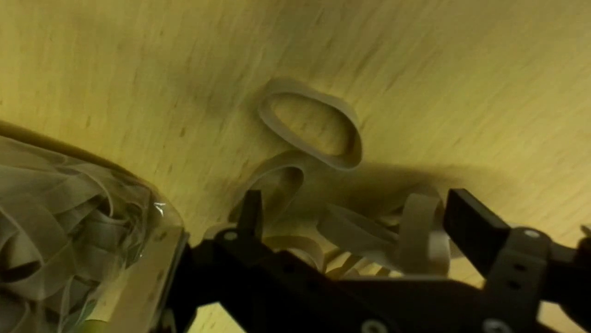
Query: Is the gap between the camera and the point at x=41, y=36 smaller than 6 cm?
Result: No.
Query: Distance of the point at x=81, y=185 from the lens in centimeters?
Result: Looking through the camera, the point at x=81, y=185 is about 15.3 cm away.
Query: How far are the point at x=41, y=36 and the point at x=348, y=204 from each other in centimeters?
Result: A straight line from the point at x=41, y=36 to the point at x=348, y=204 would be 15.9 cm long.
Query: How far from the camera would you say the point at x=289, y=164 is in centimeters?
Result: The z-distance from the camera to the point at x=289, y=164 is 16.5 cm.
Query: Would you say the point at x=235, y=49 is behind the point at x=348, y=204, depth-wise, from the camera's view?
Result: No.
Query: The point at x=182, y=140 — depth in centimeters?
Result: Measured from the camera, the point at x=182, y=140 is 16.7 cm away.
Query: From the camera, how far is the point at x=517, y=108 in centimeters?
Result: The camera depth at the point at x=517, y=108 is 14.2 cm.
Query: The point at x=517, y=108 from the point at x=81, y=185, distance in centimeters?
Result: distance from the point at x=517, y=108 to the point at x=81, y=185 is roughly 19.2 cm
